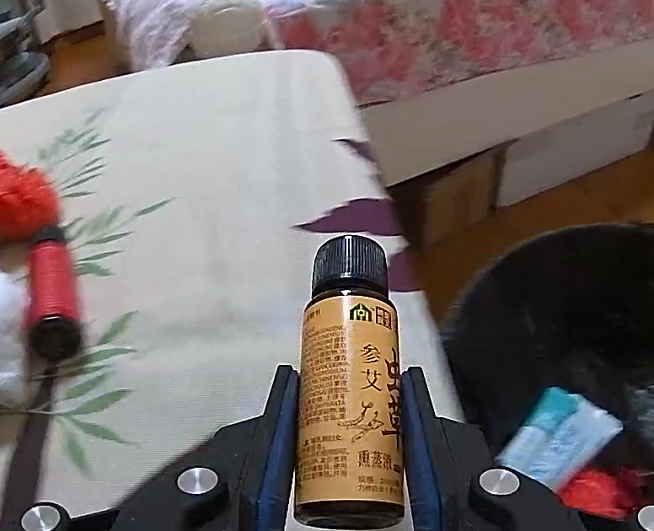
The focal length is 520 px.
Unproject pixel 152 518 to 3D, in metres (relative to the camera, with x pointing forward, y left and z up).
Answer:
(0.069, 0.027, -0.038)

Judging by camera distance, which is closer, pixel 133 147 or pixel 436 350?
pixel 436 350

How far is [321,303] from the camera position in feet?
0.41

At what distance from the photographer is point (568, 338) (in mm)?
368

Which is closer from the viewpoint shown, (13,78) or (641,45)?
(641,45)

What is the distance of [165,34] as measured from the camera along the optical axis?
62.7 centimetres

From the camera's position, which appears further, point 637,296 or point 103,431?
point 637,296

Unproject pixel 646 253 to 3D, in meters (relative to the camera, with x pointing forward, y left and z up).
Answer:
(0.332, -0.235, 0.008)

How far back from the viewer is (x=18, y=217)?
23.9 centimetres

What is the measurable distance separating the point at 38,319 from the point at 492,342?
0.25 metres

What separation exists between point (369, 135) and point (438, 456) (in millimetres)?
783

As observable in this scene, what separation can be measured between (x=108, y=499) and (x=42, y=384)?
6.2 cm

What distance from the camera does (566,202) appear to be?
1243 mm

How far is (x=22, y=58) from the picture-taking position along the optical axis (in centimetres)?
216.9

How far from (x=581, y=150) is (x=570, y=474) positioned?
1.16m

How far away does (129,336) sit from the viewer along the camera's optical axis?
0.21 m

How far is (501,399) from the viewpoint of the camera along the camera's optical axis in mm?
307
